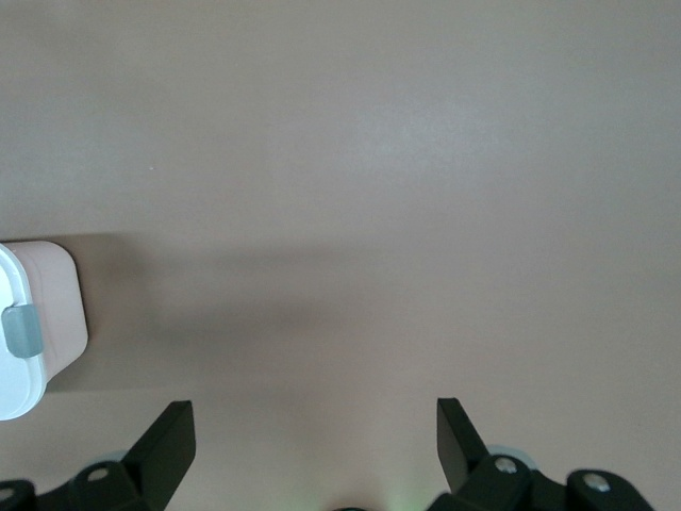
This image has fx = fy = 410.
* **deeper object, the spot at (x=526, y=302) vs the box seen at (x=44, y=309):** The spot at (x=526, y=302).
* **distant one of the spot at (x=77, y=378), the spot at (x=598, y=58):** The spot at (x=77, y=378).
* **the spot at (x=325, y=144) observed depth:** 59.6 cm.
